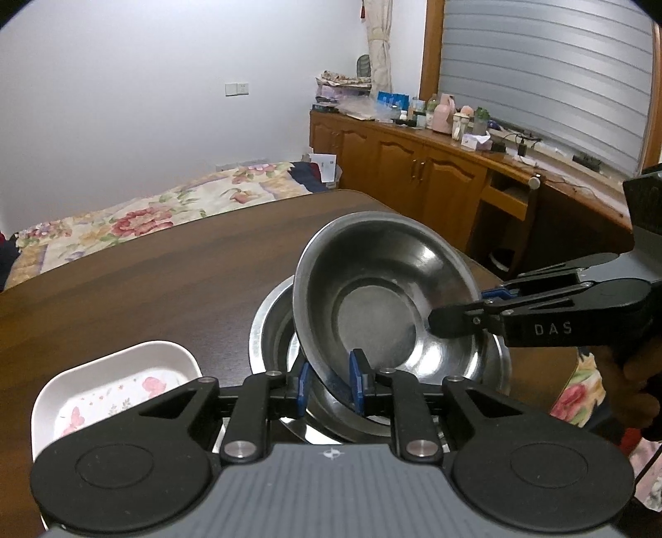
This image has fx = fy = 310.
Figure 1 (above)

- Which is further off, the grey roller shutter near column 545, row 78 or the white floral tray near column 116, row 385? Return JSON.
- {"estimate": "grey roller shutter"}
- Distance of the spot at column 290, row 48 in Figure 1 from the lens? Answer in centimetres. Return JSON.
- {"estimate_cm": 171.8}
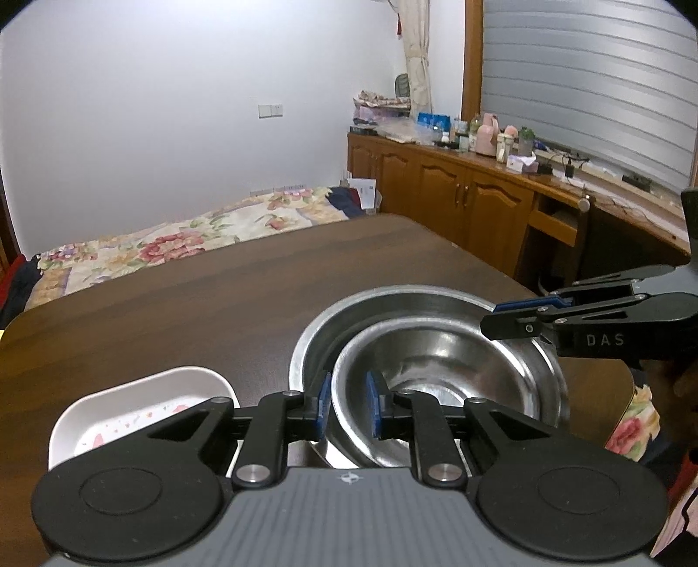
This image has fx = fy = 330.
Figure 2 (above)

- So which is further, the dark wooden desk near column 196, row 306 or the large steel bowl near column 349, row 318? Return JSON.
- {"estimate": "dark wooden desk"}
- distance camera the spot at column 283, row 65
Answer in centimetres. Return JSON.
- {"estimate_cm": 168.7}
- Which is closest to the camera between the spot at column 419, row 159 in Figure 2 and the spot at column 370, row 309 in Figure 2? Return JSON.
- {"estimate": "spot at column 370, row 309 in Figure 2"}
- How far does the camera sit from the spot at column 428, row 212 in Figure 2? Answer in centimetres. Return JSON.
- {"estimate_cm": 171.2}
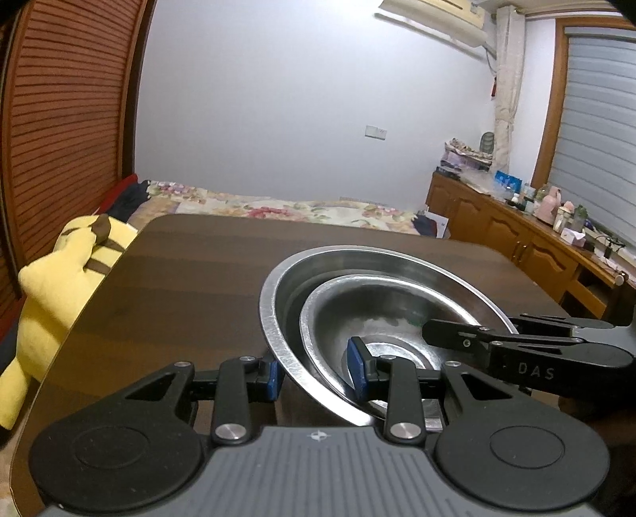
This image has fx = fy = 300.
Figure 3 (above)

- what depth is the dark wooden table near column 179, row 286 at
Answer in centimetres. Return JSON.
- {"estimate_cm": 27.9}
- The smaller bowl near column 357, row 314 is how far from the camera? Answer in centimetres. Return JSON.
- {"estimate_cm": 21.3}
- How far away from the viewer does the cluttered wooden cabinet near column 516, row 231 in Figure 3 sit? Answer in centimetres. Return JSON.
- {"estimate_cm": 140.3}
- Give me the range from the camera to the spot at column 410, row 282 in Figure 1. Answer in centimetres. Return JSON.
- {"estimate_cm": 22.1}
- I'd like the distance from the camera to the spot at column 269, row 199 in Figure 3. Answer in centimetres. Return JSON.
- {"estimate_cm": 147.5}
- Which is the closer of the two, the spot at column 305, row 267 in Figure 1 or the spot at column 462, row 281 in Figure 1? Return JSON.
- {"estimate": "spot at column 305, row 267 in Figure 1"}
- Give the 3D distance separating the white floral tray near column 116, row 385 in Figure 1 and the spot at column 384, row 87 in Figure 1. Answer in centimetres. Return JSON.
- {"estimate_cm": 225.7}
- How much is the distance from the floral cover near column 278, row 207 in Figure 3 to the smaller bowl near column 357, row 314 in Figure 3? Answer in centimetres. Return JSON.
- {"estimate_cm": 125.1}
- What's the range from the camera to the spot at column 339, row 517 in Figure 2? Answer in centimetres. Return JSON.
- {"estimate_cm": 4.8}
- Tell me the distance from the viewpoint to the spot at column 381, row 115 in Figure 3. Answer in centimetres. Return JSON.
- {"estimate_cm": 198.7}
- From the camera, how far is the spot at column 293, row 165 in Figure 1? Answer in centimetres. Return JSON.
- {"estimate_cm": 145.7}
